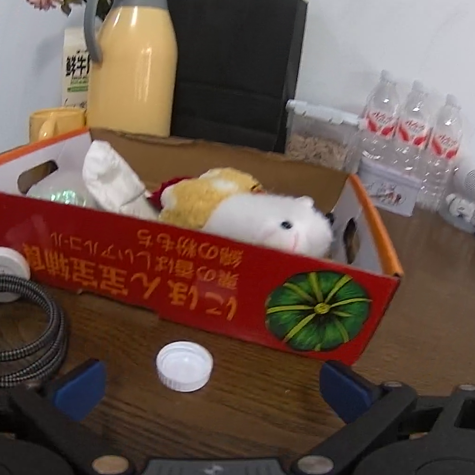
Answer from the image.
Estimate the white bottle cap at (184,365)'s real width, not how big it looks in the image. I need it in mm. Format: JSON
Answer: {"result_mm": 31}
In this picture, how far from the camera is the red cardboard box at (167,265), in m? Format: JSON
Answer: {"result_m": 0.196}
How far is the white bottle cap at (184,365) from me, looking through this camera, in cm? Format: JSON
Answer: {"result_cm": 18.3}
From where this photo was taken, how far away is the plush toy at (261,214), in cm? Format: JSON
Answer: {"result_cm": 20.9}
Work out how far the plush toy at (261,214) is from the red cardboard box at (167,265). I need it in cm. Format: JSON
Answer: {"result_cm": 6.5}
